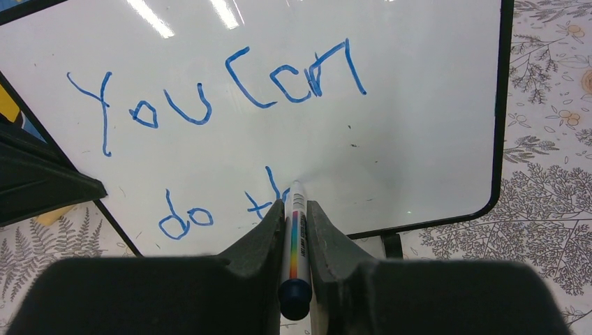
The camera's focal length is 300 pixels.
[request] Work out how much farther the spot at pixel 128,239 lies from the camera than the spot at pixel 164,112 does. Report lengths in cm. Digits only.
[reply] 6.6
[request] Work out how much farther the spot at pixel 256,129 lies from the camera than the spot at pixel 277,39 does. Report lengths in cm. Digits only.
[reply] 3.2
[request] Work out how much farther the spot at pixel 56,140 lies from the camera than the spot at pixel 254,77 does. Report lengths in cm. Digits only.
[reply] 3.2
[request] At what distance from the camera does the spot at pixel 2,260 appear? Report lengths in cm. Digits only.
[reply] 33.3
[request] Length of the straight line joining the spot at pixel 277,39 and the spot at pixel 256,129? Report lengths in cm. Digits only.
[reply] 5.9
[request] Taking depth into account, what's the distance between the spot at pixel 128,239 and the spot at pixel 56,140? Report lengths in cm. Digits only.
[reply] 9.9
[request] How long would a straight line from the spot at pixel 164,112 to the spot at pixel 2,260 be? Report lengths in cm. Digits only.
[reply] 31.0
